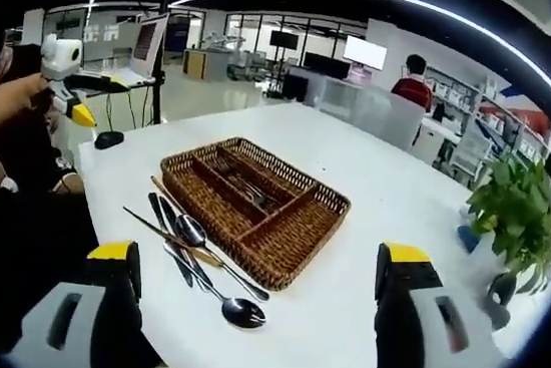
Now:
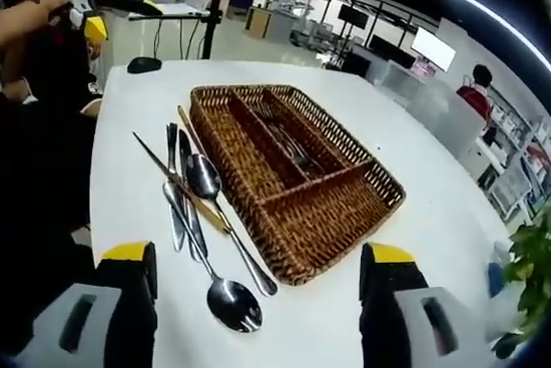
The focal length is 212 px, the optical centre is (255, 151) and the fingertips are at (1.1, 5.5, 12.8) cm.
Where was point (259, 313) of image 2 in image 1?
[262, 313]
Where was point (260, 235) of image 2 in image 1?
[245, 262]
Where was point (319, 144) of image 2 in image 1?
[271, 183]
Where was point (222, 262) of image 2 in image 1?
[224, 287]
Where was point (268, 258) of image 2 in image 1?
[255, 275]
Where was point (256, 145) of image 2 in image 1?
[222, 197]
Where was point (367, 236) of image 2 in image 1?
[323, 242]
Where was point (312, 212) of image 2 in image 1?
[278, 236]
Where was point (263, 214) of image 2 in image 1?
[243, 246]
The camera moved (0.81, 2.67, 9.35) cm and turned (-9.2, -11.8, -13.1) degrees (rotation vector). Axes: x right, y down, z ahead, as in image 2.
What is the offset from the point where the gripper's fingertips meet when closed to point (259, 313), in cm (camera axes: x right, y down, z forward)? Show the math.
In image 1: (262, 313)
Lens distortion: too large to triangulate
Estimated depth ≈ 15.4 cm
Right of the camera ≈ 0.4 cm
Down from the camera ≈ 15.1 cm
Offset = (right, down, depth) - fingertips = (0.4, 15.1, 15.4) - (1.1, 5.5, 12.8) = (-0.7, 9.6, 2.6) cm
Would the fingertips close on that exact spot? no
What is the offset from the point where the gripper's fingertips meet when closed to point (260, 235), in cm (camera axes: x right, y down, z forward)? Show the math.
In image 1: (245, 262)
Lens distortion: too large to triangulate
Estimated depth ≈ 21.4 cm
Right of the camera ≈ 0.6 cm
Down from the camera ≈ 9.0 cm
Offset = (right, down, depth) - fingertips = (0.6, 9.0, 21.4) - (1.1, 5.5, 12.8) = (-0.5, 3.5, 8.6) cm
Would the fingertips close on that exact spot? no
